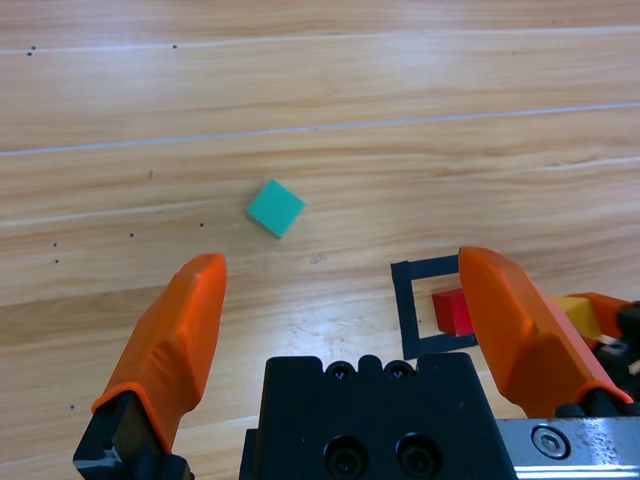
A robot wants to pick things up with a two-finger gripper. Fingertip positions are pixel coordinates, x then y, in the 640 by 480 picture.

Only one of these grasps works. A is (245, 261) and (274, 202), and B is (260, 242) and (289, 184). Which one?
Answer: B

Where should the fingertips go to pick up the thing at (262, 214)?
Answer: [[249, 193], [299, 231]]

